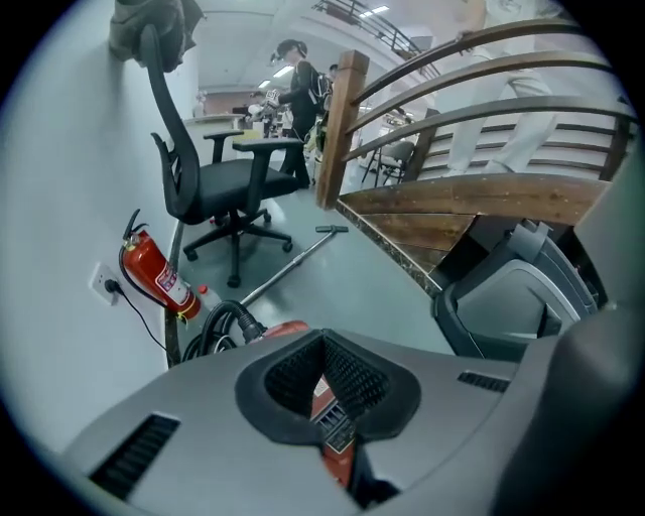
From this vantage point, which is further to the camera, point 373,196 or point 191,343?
point 373,196

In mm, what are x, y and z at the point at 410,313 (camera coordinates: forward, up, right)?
(780, -352, 525)

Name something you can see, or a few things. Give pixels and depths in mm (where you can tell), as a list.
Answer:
- small black switch panel (338, 431)
- black office chair (217, 186): 522 mm

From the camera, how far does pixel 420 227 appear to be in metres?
0.847

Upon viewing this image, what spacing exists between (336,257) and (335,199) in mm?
679

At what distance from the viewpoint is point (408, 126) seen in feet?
1.987

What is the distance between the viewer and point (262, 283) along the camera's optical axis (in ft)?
2.584

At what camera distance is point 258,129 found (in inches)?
41.92

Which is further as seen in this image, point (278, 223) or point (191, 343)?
point (278, 223)

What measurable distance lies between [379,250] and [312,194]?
102.2cm

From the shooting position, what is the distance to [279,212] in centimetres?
132.2

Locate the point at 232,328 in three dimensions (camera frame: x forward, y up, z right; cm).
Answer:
(61.6, -35.0, -41.3)

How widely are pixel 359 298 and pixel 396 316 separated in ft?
0.774

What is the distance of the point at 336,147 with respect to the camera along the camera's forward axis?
1.044 m

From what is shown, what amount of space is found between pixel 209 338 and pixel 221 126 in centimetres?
137.6

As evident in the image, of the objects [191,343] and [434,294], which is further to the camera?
[434,294]

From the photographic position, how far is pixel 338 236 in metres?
1.190

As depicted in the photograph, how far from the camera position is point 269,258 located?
925 mm
